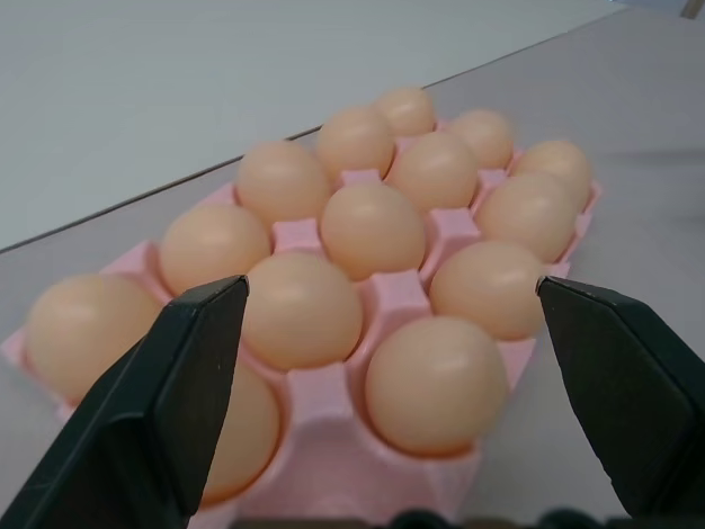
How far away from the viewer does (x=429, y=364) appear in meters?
0.121

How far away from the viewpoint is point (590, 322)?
84mm

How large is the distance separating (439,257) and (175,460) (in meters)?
0.130

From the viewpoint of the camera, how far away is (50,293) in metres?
0.123

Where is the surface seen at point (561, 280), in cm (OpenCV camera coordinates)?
(4.7, 0.4, 10.0)

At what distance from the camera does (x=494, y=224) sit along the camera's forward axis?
0.181 metres

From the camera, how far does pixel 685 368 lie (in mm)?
65

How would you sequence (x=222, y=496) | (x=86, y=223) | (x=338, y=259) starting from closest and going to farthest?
(x=222, y=496) → (x=338, y=259) → (x=86, y=223)

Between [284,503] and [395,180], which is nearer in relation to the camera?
[284,503]

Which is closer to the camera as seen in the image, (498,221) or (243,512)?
(243,512)

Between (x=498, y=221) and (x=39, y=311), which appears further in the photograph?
(x=498, y=221)

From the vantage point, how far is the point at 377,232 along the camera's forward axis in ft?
0.498

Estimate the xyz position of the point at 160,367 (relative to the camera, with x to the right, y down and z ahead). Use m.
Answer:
(-0.028, 0.015, 0.063)

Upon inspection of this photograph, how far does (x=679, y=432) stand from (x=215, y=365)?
0.073 metres

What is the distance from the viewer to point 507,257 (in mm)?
153

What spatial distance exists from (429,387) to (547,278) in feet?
0.136

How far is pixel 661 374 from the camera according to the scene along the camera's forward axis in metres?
0.065

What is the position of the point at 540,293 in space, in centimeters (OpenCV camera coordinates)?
(4.5, 0.7, 10.6)

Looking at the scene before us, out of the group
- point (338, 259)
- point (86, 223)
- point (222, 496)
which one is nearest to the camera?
point (222, 496)

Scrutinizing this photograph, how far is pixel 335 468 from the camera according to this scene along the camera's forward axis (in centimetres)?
11.6

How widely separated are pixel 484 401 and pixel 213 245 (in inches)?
3.69

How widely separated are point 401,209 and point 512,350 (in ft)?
0.198

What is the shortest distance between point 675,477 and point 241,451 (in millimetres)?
86
